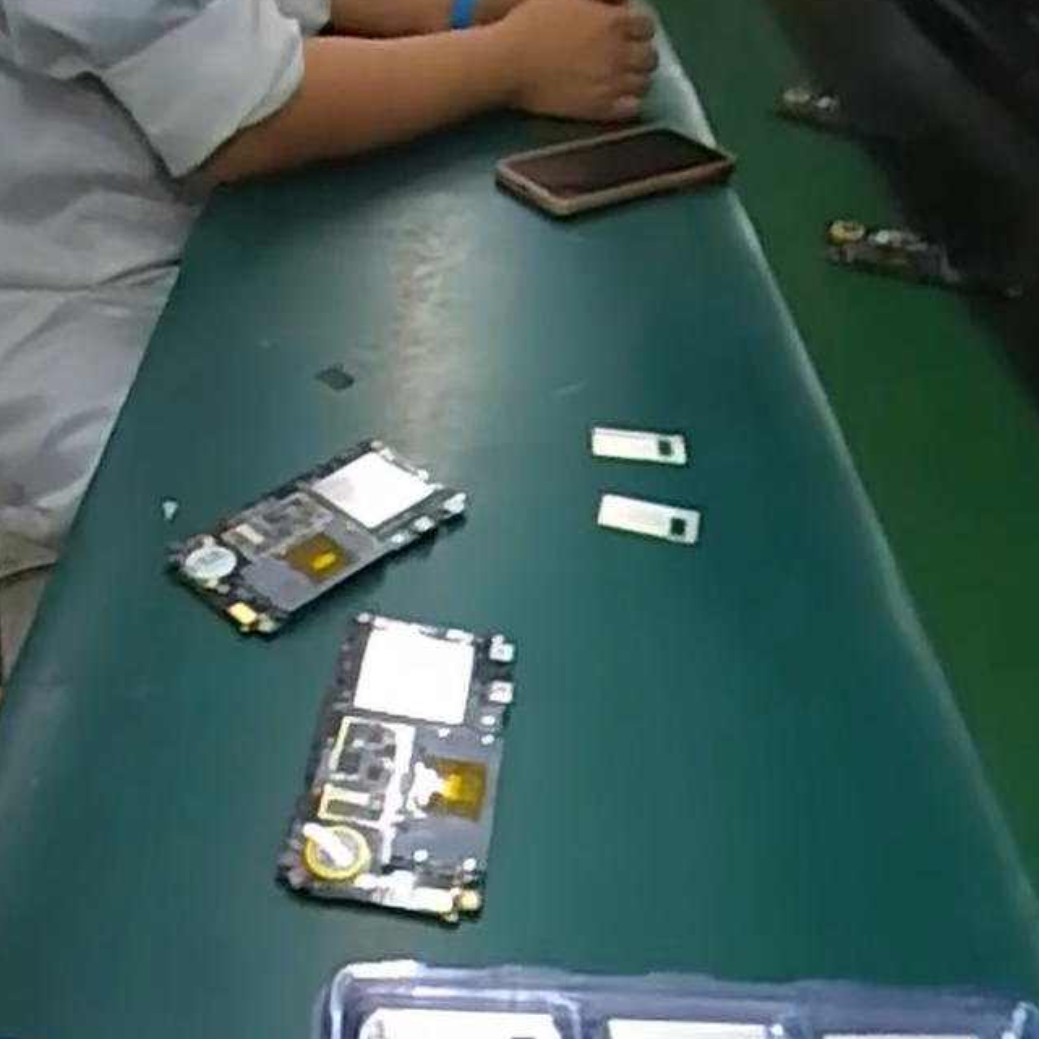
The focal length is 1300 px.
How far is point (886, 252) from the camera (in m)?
0.83
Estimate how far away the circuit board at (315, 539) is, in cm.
55.1
